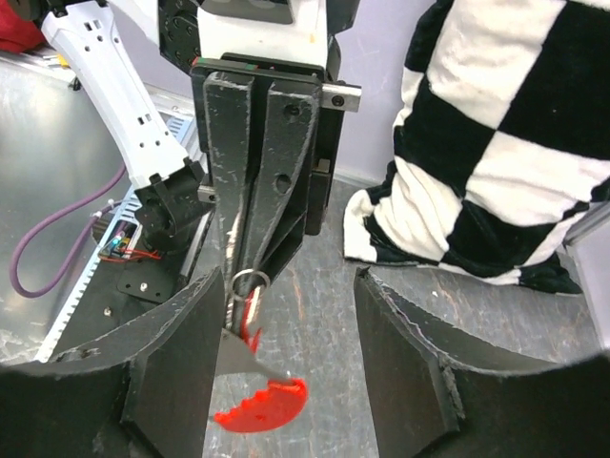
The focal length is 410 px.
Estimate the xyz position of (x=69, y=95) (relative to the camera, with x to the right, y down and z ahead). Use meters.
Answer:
(-0.402, -0.227, 0.688)

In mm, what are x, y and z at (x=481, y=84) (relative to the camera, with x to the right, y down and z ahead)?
(203, -166, 477)

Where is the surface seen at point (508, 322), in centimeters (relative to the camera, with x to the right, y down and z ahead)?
(33.8, 15.5, 69.1)

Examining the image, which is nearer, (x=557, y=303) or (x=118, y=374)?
(x=118, y=374)

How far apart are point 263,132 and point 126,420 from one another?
0.485ft

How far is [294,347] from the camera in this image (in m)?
0.56

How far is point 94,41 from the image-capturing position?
1.346 ft

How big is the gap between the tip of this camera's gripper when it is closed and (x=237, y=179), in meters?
0.06

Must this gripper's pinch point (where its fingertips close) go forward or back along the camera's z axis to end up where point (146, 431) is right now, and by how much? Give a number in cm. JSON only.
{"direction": "back", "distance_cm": 7.9}

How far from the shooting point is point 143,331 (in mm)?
87

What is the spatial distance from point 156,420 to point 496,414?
58 mm

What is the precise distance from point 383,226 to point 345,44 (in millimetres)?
295

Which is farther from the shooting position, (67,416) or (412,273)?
(412,273)

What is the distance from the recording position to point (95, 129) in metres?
0.67

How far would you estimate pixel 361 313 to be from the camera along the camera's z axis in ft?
0.45

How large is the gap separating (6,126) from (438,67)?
638 millimetres

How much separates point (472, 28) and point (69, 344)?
1.918ft

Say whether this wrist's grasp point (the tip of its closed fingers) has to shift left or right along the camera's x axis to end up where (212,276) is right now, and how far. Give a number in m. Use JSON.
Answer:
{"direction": "left", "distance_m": 0.024}

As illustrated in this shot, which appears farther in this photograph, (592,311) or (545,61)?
(592,311)

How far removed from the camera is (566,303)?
755 millimetres

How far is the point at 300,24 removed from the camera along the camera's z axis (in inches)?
6.84

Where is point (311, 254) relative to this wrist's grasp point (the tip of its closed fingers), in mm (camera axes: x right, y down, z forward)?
(15, 23, 504)

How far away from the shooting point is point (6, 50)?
0.70 meters

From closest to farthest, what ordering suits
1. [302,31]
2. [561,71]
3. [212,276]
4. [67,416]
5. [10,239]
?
[67,416], [212,276], [302,31], [561,71], [10,239]

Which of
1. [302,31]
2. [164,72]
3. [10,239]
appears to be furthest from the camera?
[164,72]

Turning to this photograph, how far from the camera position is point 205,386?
117mm

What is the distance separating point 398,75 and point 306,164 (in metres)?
0.54
